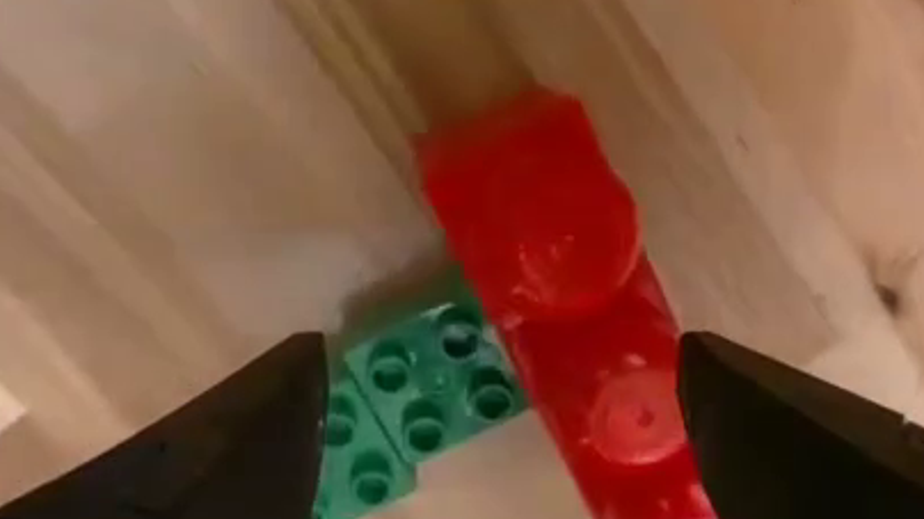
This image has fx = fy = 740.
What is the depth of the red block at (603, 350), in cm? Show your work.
True size ~ 2.9 cm
Edges: (530, 390), (671, 315)
Size in the image = sqrt((671 - 530)**2 + (390 - 315)**2) = 160 px
Depth = focal length * true size / size in the image = 740 * 2.9 / 160 = 13.4 cm
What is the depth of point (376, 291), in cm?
17.3
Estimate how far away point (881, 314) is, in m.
0.186
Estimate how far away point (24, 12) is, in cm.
14.9
